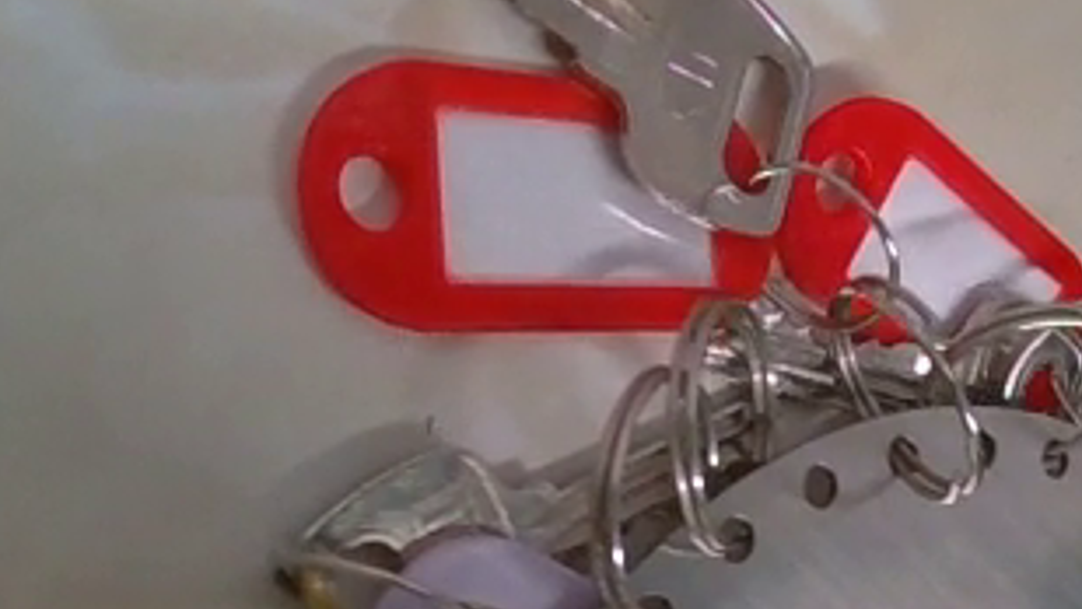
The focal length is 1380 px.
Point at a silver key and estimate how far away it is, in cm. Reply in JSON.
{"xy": [670, 26], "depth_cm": 12.8}
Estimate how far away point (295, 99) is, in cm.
10.8
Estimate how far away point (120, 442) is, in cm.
10.1
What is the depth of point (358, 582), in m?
0.112
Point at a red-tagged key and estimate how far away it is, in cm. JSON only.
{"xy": [474, 201], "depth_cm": 11.7}
